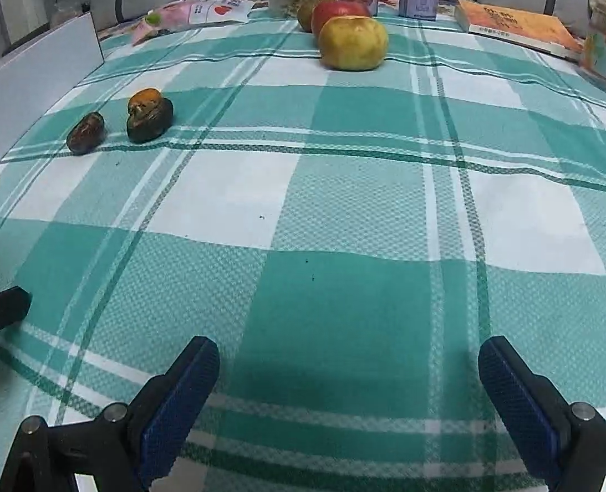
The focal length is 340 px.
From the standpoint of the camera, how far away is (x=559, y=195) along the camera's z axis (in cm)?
16.5

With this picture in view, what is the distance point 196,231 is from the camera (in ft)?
0.559

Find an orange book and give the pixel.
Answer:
[514,25]

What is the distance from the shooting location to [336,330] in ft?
0.427

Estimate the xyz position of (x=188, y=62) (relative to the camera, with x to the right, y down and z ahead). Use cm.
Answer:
(-14.4, -21.7, 35.1)

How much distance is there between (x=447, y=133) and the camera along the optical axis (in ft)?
0.692

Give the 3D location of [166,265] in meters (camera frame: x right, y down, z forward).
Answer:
(-0.067, 0.010, 0.158)

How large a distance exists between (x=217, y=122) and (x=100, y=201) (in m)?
0.104

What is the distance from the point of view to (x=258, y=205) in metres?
0.178

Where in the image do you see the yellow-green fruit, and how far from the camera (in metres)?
(354, 43), 0.257 metres

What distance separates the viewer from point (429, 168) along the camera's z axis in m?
0.188

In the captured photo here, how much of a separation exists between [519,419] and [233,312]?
113 millimetres

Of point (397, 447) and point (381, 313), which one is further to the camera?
point (381, 313)

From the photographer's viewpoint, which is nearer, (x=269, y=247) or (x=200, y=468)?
(x=200, y=468)

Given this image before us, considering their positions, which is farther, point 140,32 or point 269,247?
point 140,32

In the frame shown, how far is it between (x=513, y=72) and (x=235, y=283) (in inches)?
14.20

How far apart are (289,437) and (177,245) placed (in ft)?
0.350

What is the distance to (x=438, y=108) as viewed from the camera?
234 mm

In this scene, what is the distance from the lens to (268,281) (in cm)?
14.8

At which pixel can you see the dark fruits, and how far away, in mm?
(87, 132), 231 mm
